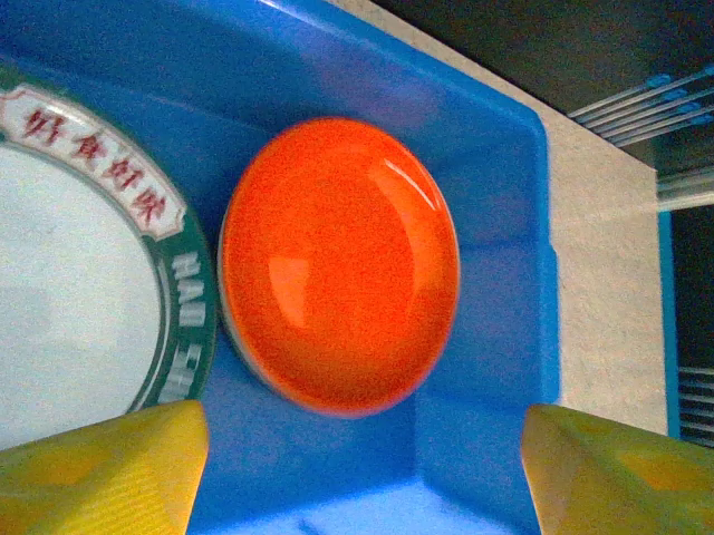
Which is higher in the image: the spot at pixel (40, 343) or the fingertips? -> the spot at pixel (40, 343)
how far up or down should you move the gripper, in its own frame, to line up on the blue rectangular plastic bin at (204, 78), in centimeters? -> 6.0 centimeters up
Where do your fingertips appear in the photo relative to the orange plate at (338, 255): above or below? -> below
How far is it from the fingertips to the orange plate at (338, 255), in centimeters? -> 14.6 centimeters
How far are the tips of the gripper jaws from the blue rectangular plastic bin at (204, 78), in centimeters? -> 17.2 centimeters
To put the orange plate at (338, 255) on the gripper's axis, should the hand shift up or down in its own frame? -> down
